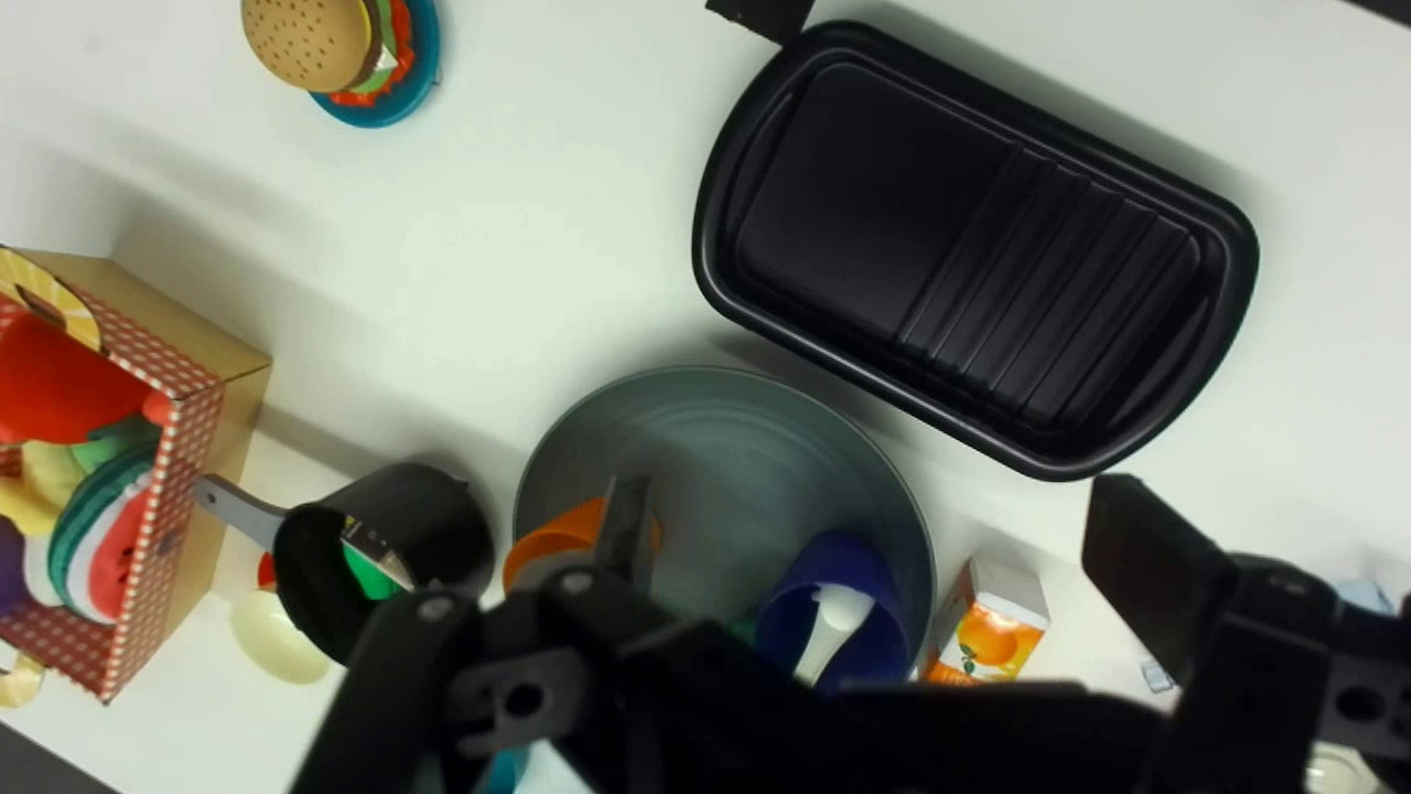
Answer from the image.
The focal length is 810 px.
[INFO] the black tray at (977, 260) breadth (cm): 15.4
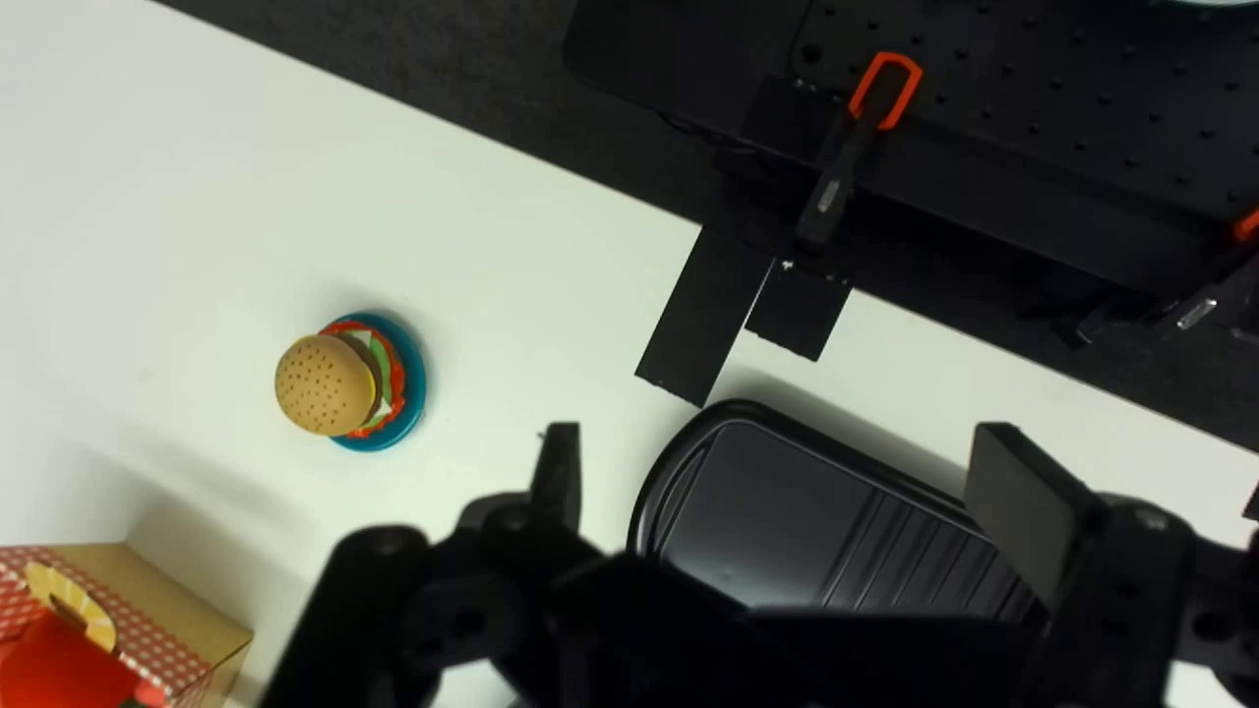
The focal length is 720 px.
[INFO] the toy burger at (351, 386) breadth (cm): 9.7
